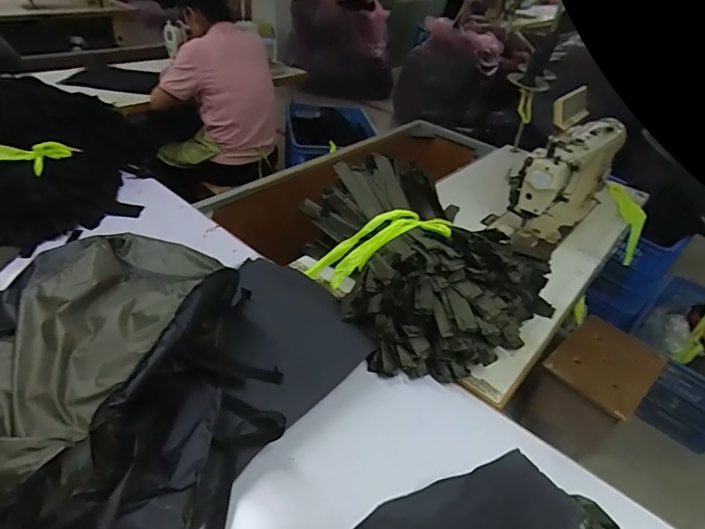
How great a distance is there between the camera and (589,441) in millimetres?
1180

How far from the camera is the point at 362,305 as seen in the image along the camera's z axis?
0.77m

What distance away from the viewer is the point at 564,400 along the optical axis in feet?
4.10

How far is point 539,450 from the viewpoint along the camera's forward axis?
0.70 m

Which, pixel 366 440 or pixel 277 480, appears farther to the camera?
pixel 366 440

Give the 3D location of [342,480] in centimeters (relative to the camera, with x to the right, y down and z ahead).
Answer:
(-1.6, 34.7, 70.3)

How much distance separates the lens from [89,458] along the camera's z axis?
559 mm

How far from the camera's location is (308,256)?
101.0 centimetres

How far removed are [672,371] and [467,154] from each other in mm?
1073

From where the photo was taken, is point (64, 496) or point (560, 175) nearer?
point (64, 496)

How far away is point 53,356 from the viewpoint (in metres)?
0.56

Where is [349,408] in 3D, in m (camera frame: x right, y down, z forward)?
(-0.006, 0.245, 0.744)

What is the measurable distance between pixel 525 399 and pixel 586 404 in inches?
7.81

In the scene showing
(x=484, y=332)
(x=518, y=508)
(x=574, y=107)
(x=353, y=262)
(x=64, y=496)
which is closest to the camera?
(x=518, y=508)

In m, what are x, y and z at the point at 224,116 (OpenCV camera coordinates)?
(-0.496, -0.571, 1.688)

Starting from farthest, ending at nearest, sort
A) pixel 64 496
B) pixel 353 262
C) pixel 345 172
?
pixel 345 172 → pixel 353 262 → pixel 64 496

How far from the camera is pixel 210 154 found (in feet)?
5.62

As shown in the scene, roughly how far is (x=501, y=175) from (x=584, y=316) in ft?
1.69

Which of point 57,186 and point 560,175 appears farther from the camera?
point 560,175

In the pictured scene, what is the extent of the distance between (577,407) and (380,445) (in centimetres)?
75.5

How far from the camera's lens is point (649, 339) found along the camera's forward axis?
185.1 centimetres

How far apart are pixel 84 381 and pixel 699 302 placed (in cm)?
214.7

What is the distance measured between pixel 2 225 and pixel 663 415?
6.577 ft
